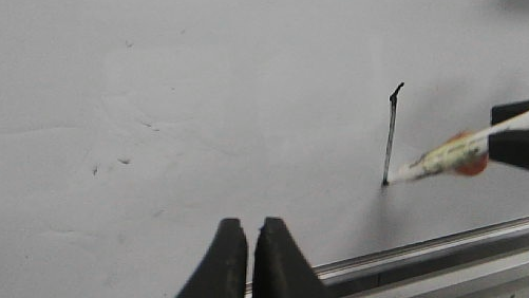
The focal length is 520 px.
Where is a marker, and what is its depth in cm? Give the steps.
Pixel: (465, 150)
Edge pixels: (464, 136), (474, 162)
Apparent size = √((474 - 464)² + (162 - 136)²) = 28 px
Physical size ≈ 1.9 cm
Depth = focal length · physical size / apparent size = 520 · 1.9 / 28 = 35.3 cm
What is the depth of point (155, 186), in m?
0.327
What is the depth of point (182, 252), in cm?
35.4
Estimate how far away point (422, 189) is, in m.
0.423
